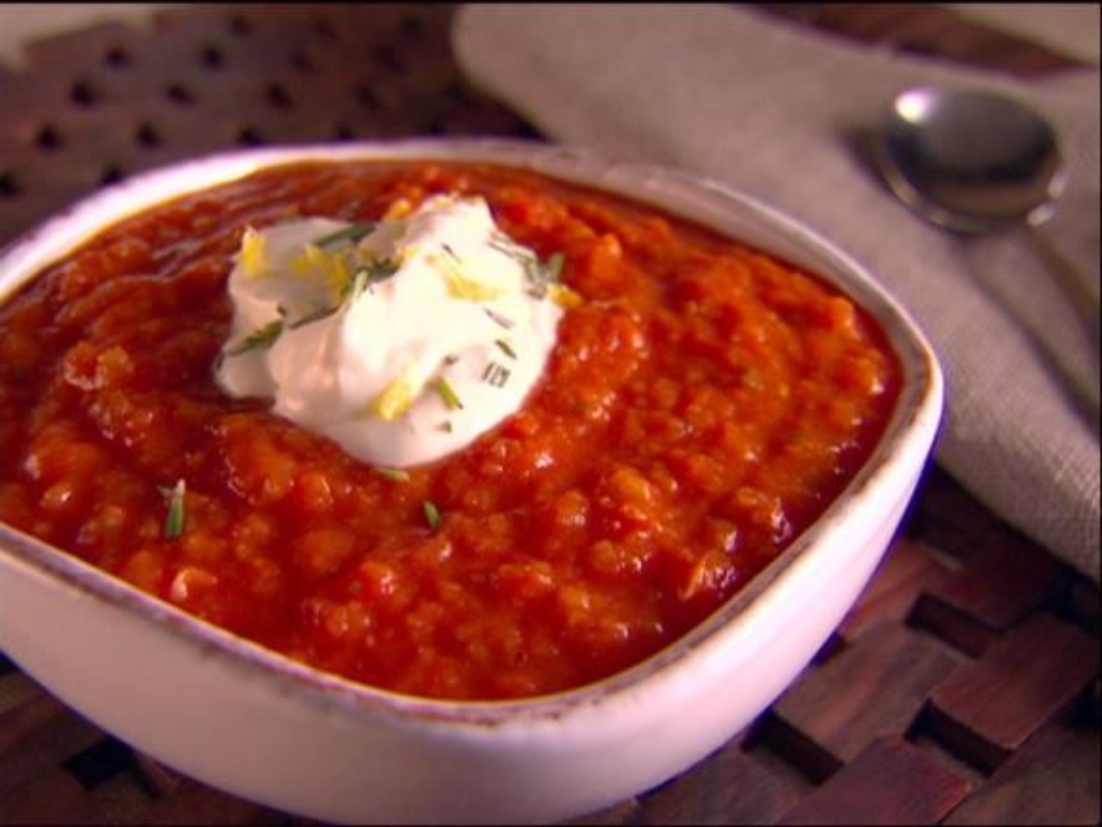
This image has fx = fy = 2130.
[request] need width of the white cream garnish near column 391, row 329
[A] 8.9 cm [B] 4.8 cm
[reply] [B] 4.8 cm
[request] Can you tell how far the dark wood slat near column 865, row 689 is from the camera?
[A] 33.6 cm [B] 3.9 cm [C] 8.0 cm [D] 16.4 cm
[reply] [A] 33.6 cm
[request] Let me know the depth of the metal spoon near column 985, row 179.
[A] 89.9 cm [B] 61.5 cm [C] 28.7 cm [D] 42.0 cm
[reply] [D] 42.0 cm
[request] At what distance from the camera does the white cream garnish near column 391, row 329 appear?
[A] 57.1 cm [B] 31.5 cm [C] 17.4 cm [D] 9.6 cm
[reply] [B] 31.5 cm
[request] i need the depth for the lemon zest near column 463, row 281
[A] 32.2 cm [B] 56.4 cm [C] 99.0 cm
[reply] [A] 32.2 cm
